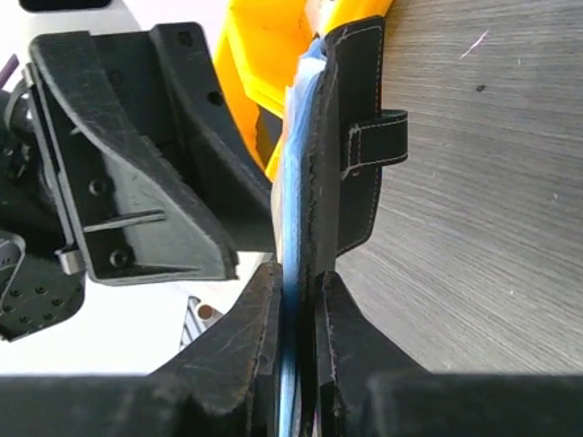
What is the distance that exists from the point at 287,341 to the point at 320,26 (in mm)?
457

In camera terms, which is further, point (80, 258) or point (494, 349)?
point (494, 349)

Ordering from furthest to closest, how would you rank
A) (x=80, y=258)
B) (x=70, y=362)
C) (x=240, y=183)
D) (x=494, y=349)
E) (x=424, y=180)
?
1. (x=70, y=362)
2. (x=424, y=180)
3. (x=494, y=349)
4. (x=80, y=258)
5. (x=240, y=183)

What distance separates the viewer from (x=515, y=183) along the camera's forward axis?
11.32 inches

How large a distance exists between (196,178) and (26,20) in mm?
100

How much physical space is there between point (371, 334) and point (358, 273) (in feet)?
1.081

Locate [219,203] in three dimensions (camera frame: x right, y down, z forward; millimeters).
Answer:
(-28, -6, 226)

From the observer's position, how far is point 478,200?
0.311m

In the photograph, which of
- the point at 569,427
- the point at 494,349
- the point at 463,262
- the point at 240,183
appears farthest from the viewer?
the point at 463,262

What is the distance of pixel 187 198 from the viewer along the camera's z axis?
193 millimetres

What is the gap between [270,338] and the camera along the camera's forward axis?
93 millimetres

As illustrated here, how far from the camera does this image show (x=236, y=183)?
0.704 feet

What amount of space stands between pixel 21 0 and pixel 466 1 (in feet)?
0.801

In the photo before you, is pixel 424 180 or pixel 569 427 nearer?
pixel 569 427

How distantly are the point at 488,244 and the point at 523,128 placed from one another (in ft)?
0.206

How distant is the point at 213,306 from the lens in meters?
0.735

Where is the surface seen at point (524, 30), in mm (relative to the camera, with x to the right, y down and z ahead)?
(123, -99, 293)

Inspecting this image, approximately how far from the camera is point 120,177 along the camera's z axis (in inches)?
8.72

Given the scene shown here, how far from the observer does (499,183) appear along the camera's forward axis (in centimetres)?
29.8

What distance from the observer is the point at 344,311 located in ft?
0.348

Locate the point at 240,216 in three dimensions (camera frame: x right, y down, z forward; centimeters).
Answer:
(-1.9, -0.1, 21.7)

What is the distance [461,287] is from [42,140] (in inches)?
8.86
